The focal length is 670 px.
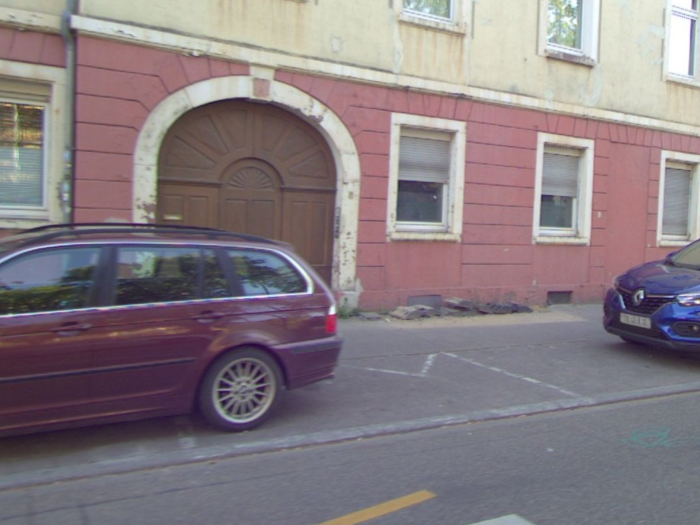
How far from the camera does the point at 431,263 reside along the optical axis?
35.7 ft

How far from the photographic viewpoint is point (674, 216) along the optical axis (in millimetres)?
13880

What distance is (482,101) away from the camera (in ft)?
36.3

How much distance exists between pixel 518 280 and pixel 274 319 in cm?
735

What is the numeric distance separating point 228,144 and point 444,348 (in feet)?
13.2

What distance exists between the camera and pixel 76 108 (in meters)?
8.44

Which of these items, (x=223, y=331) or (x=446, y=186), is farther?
(x=446, y=186)

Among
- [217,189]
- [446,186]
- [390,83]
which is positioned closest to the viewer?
[217,189]

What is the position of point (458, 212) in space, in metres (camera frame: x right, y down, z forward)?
(1.81, -0.80, 11.06)

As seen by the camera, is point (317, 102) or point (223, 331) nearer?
point (223, 331)

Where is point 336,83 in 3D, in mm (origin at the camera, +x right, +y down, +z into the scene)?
(-185, -2504, 9825)

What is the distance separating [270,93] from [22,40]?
2987 millimetres

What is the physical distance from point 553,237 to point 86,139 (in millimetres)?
7825

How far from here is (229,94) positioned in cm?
941

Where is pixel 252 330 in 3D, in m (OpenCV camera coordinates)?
(-0.72, 0.48, 5.19)

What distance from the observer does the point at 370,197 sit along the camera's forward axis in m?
10.3

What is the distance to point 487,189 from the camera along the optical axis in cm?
1128

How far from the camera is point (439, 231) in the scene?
10.9 metres

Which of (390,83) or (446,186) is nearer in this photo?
(390,83)

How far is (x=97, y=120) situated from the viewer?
28.1ft

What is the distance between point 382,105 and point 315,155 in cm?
127

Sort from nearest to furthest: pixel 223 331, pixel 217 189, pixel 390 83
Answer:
pixel 223 331, pixel 217 189, pixel 390 83

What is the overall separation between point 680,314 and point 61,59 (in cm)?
789
